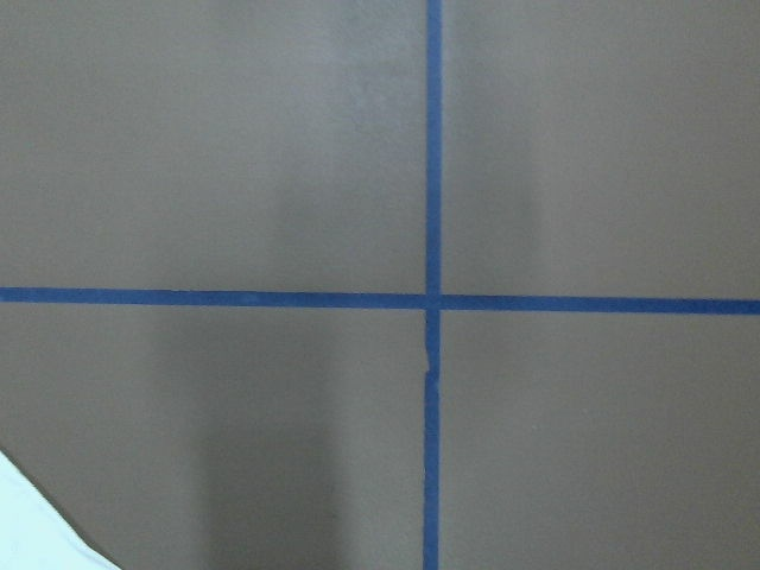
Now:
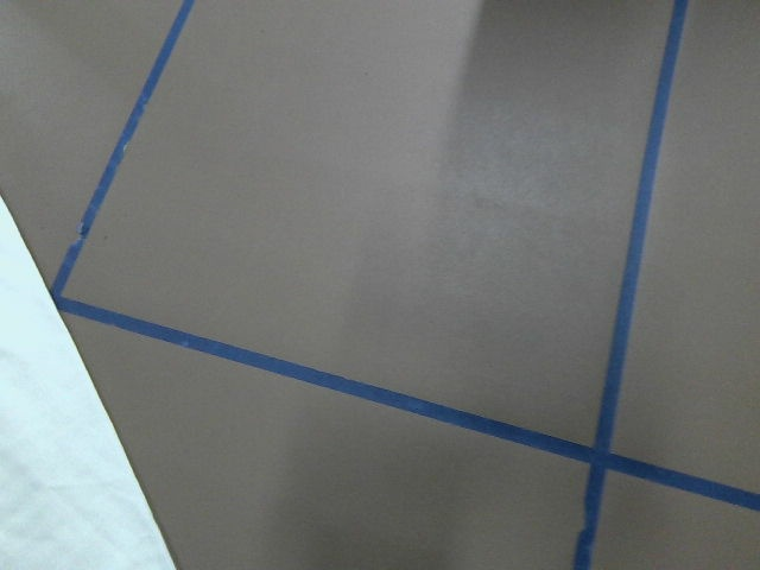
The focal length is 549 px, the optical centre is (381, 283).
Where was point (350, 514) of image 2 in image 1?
[212, 416]
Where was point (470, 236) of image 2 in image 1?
[266, 111]
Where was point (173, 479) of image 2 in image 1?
[31, 431]
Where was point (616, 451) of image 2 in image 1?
[447, 292]
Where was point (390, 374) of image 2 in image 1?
[216, 275]
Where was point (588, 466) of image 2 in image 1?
[423, 312]
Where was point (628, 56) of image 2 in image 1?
out of view
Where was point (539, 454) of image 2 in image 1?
[377, 313]
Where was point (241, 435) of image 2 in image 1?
[85, 372]
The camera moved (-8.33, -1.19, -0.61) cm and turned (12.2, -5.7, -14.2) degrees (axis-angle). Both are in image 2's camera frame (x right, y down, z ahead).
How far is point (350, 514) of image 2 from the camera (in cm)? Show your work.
Same point in image 1: (212, 416)
Lens distortion: small
Without the rotation = (212, 416) rotated by (-12.2, 5.7, 14.2) degrees = (217, 499)
Disparity in x = 217 - 350 = -133 px
Pixels from centre = 217 - 381 = -164 px
Depth = (focal length · move right - pixels from centre · move ahead) / disparity = (549 · (-8.33) - (-164) · (-0.61)) / (-133) = (-4573.17 - 100.04) / (-133) = -4673.21 / (-133) = 35.1 cm
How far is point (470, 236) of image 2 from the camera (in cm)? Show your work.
Same point in image 1: (266, 111)
Lens distortion: small
Without the rotation = (266, 111) rotated by (-12.2, 5.7, 14.2) degrees = (354, 219)
Disparity in x = 354 - 470 = -116 px
Pixels from centre = 354 - 381 = -27 px
Depth = (focal length · move right - pixels from centre · move ahead) / disparity = (549 · (-8.33) - (-27) · (-0.61)) / (-116) = (-4573.17 - 16.47) / (-116) = -4589.64 / (-116) = 39.6 cm
